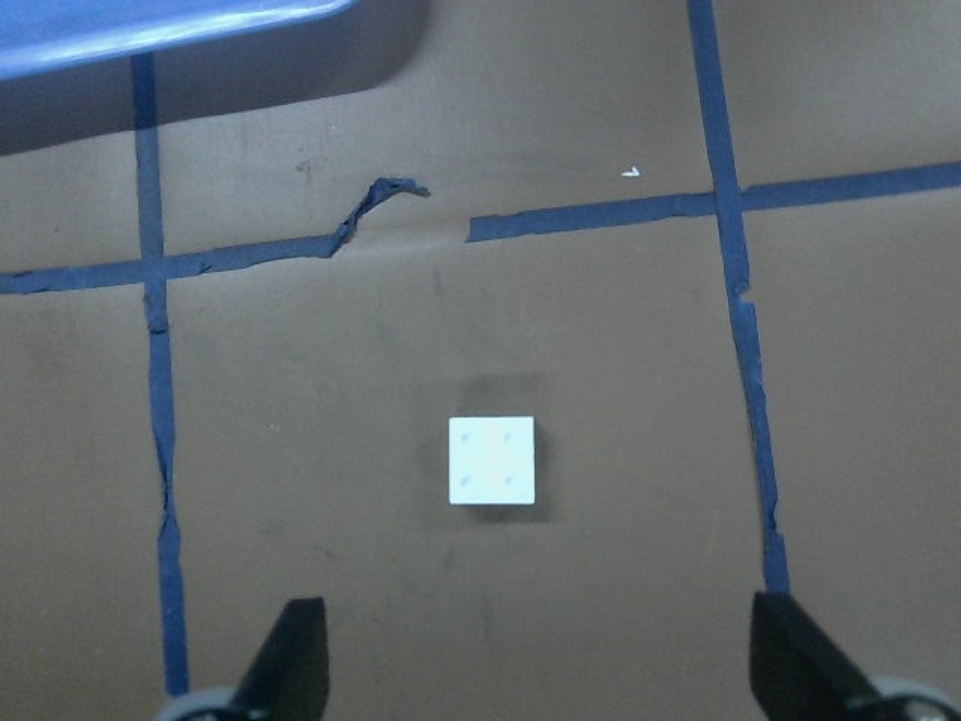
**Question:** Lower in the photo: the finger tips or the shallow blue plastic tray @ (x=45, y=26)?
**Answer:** the finger tips

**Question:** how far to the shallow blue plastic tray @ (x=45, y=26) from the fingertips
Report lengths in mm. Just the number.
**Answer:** 327

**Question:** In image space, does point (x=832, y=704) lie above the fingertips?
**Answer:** no

